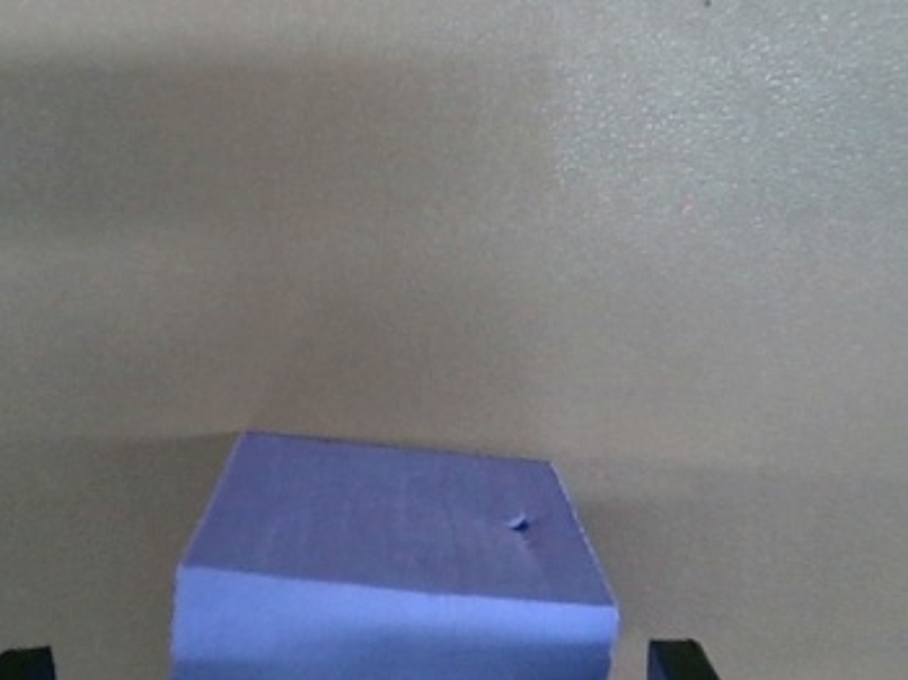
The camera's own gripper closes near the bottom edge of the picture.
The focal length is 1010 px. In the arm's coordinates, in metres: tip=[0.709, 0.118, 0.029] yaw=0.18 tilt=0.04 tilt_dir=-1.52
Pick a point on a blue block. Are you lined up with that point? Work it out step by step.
Blue block: pixel (394, 616)
Where the gripper would land: (354, 660)
Error right in the image ≈ 0.007 m
Error up in the image ≈ 0.019 m
Image right, in the arm's axes = (cos(yaw), sin(yaw)) = (cos(0.18), sin(0.18)) = (0.984, 0.179)
Image up, in the arm's axes = (-sin(yaw), cos(yaw)) = (-0.179, 0.984)
Move = error right × image right + error up × image up = 0.007 × (0.984, 0.179) + 0.019 × (-0.179, 0.984) = (0.003, 0.020) m
Goal = tip + move = (0.709, 0.118) + (0.003, 0.020) = (0.712, 0.138) m
Distance to move = √(0.003² + 0.020²) = 0.02022 m
Lined up (within 0.02 m)? 0.02022 ≥ 0.02, so no
